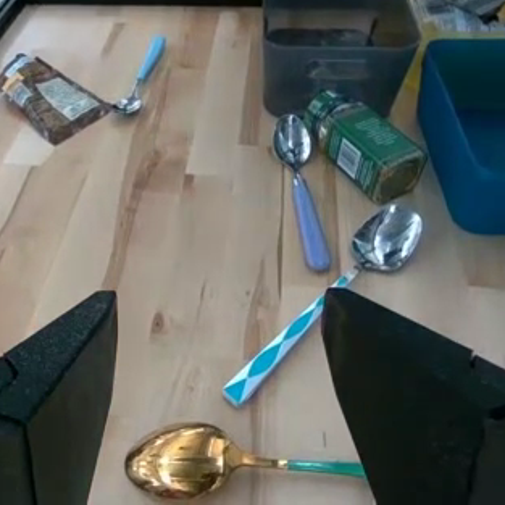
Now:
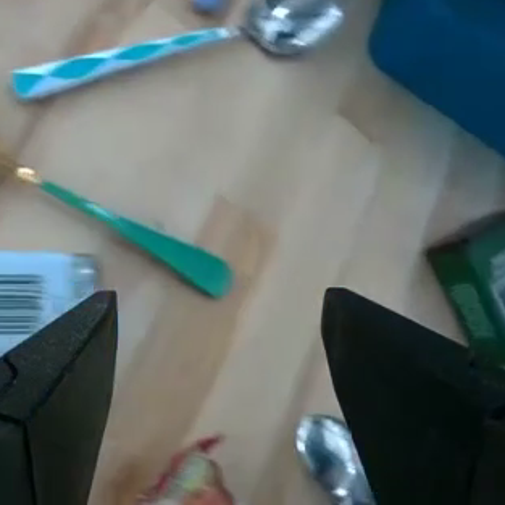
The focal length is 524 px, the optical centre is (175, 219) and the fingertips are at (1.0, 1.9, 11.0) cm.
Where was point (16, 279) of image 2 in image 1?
out of view
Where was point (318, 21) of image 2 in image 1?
[408, 231]
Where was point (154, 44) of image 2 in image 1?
[306, 313]
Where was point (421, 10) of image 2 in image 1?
[475, 181]
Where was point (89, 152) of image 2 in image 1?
[307, 421]
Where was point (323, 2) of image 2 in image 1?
[403, 217]
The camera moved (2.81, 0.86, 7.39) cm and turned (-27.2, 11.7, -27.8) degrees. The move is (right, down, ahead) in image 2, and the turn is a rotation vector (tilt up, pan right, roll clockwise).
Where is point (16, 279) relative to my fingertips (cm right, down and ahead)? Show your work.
In image 1: out of view, so can't triangulate
Estimated depth ≈ 19.9 cm
Right of the camera = (x - centre x) · depth / focal length = (16 - 175) · 19.9 / 524 = -6.0 cm
Down from the camera = (y - centre y) · depth / focal length = (279 - 219) · 19.9 / 524 = 2.3 cm
From the fingertips = (right, down, depth) - fingertips = (-6.0, 2.3, 19.9) - (1.0, 1.9, 11.0) = (-7.0, 0.4, 8.9) cm
Is that point where the fingertips would close? no
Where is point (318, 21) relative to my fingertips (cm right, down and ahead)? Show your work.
In image 1: (408, 231)
Lens distortion: small
Corrected for the turn = (408, 231) rotated by (27.2, -11.7, 27.8) degrees = (329, 70)
Shift in y = 70 - 21 = 49 px
Pixels from centre = 70 - 219 = -149 px
Depth = (focal length · move down - pixels from centre · move ahead) / shift = (524 · 0.86 - (-149) · 7.39) / 49 = (450.64 - (-1101.11)) / 49 = 1551.75 / 49 = 31.7 cm
Right of the camera = (x - centre x) · depth / focal length = (318 - 175) · 31.7 / 524 = 8.7 cm
Down from the camera = (y - centre y) · depth / focal length = (21 - 219) · 31.7 / 524 = -12.0 cm
From the fingertips = (right, down, depth) - fingertips = (8.7, -12.0, 31.7) - (1.0, 1.9, 11.0) = (7.7, -13.9, 20.7) cm
Is that point where the fingertips would close? no
